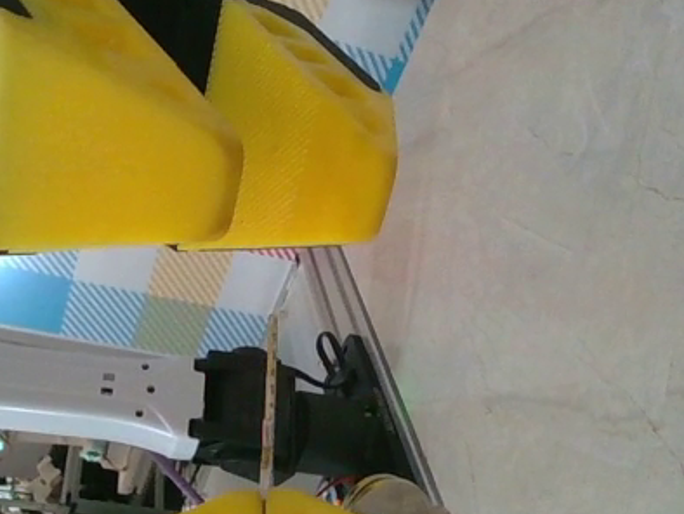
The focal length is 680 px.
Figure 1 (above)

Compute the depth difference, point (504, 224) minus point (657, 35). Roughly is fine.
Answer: about 8 centimetres
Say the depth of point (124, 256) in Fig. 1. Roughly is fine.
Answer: about 77 centimetres
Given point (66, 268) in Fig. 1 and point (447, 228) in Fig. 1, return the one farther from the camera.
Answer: point (66, 268) in Fig. 1
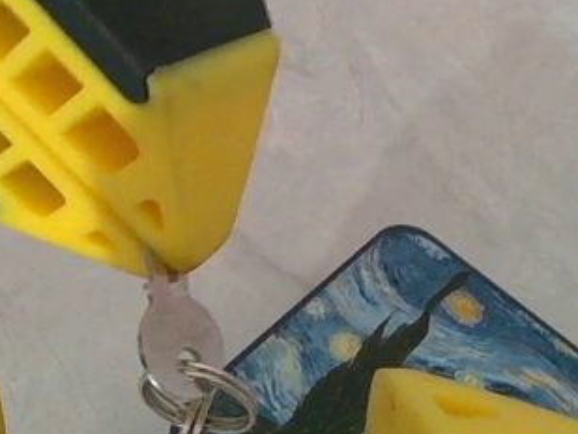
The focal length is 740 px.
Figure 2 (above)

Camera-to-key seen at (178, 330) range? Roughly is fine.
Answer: about 12 centimetres
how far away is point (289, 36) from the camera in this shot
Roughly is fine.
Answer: about 47 centimetres
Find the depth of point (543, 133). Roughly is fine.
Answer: about 45 centimetres
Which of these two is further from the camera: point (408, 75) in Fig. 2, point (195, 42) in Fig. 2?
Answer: point (408, 75) in Fig. 2
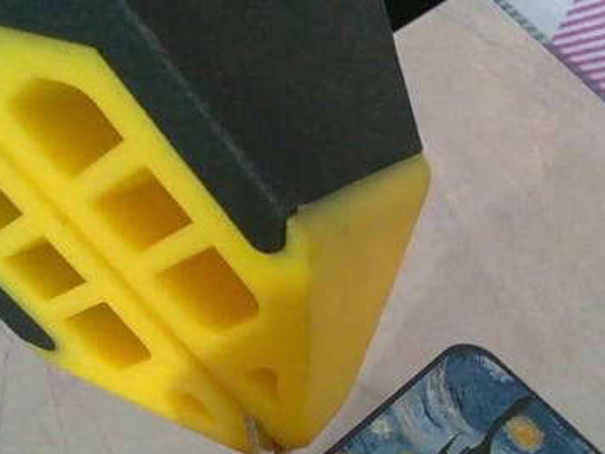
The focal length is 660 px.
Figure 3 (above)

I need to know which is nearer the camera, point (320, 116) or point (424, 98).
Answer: point (320, 116)
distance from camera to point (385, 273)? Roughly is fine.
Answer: about 9 centimetres
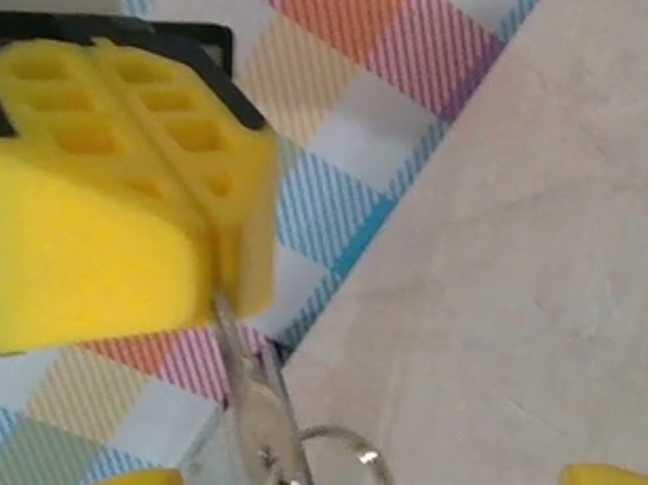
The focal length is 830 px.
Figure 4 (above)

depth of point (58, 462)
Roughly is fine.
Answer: about 81 centimetres
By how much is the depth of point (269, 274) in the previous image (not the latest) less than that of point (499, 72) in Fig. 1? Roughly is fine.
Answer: 43 centimetres
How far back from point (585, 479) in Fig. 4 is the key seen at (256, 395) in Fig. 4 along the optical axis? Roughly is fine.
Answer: about 3 centimetres
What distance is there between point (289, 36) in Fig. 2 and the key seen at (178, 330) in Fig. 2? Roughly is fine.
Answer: about 37 centimetres
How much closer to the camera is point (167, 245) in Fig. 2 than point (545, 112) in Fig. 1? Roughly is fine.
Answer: 32 centimetres
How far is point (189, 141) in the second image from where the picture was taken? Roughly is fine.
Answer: about 11 centimetres
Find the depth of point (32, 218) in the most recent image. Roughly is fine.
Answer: about 12 centimetres
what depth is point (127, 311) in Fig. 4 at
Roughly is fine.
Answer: about 12 centimetres
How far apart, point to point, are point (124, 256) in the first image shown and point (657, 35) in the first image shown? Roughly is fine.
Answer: about 58 centimetres
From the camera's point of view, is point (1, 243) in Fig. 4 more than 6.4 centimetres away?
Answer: yes
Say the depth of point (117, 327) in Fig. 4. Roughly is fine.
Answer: about 12 centimetres
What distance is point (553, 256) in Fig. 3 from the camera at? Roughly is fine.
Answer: about 41 centimetres
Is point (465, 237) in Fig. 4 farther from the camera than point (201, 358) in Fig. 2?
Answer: yes
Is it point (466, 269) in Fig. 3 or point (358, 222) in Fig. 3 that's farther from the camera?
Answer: point (466, 269) in Fig. 3
